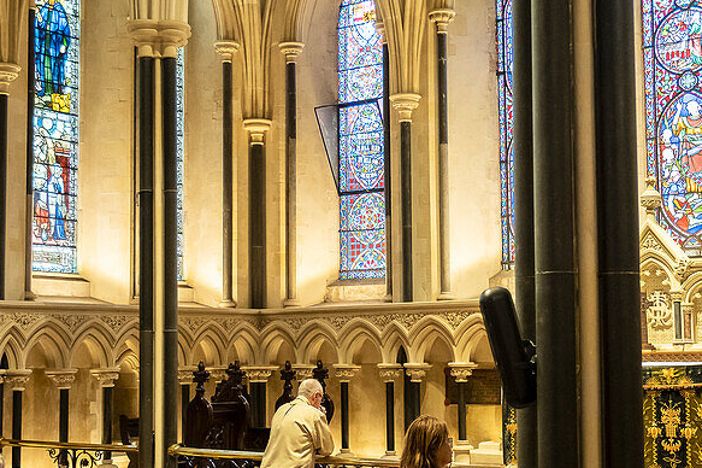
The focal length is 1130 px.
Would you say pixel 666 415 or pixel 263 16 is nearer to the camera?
pixel 666 415

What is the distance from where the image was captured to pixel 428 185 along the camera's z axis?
16375 mm

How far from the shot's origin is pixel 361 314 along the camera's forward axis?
53.9 ft

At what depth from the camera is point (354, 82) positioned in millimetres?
18140

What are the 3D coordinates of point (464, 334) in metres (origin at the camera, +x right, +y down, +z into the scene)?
(1.57, 1.39, 15.62)

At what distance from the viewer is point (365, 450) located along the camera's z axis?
16.7m

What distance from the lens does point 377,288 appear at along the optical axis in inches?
684

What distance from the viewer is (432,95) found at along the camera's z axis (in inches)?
647

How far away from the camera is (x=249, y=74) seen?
1771 centimetres

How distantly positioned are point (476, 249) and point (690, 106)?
144 inches

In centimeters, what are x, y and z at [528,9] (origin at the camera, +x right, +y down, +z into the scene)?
(71, -90, 453)

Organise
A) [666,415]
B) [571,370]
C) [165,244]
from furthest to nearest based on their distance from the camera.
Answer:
[666,415], [165,244], [571,370]

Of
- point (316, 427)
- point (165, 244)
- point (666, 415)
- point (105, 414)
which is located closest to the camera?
point (316, 427)

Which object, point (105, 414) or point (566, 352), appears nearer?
point (566, 352)

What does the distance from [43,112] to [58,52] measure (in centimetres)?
94

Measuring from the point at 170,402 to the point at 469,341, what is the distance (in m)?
5.94

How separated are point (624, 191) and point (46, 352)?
12.0 m

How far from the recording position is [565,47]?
4333 millimetres

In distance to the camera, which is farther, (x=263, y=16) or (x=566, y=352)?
(x=263, y=16)

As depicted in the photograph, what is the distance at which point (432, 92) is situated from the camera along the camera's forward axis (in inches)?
646

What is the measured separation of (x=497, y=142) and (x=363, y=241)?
2640 mm

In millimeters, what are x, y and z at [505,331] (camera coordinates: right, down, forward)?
(575, 362, 4209)

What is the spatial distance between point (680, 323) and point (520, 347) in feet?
33.7
